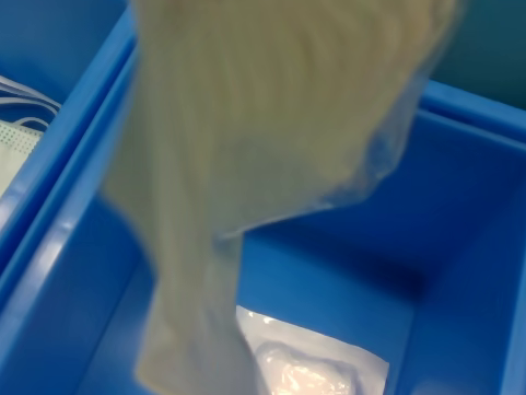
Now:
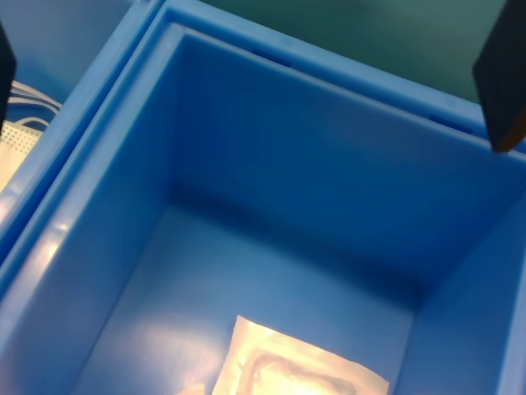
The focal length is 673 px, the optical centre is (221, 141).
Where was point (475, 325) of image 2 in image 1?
[477, 315]
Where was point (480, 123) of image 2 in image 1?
[481, 113]
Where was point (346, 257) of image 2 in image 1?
[346, 250]
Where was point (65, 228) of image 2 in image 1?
[69, 226]
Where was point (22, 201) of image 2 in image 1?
[25, 201]
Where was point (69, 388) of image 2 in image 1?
[74, 387]
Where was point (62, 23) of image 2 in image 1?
[60, 22]
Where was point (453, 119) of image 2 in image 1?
[452, 111]
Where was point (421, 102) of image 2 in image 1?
[421, 94]
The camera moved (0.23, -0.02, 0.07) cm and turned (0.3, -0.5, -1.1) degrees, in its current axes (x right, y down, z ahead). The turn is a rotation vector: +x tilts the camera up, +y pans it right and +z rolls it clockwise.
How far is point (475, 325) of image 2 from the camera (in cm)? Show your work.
In image 1: (477, 315)
Lens distortion: small
Corrected for the turn = (477, 315) rotated by (-0.3, 0.5, 1.1) degrees = (481, 324)
Shift in x = 481 - 475 = 6 px, too small to triangulate
Estimated depth: about 23.4 cm
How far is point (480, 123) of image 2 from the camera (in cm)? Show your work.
In image 1: (481, 113)
Lens distortion: small
Corrected for the turn = (481, 113) rotated by (-0.3, 0.5, 1.1) degrees = (488, 122)
Shift in x = 488 - 480 = 8 px, too small to triangulate
Estimated depth: about 22.6 cm
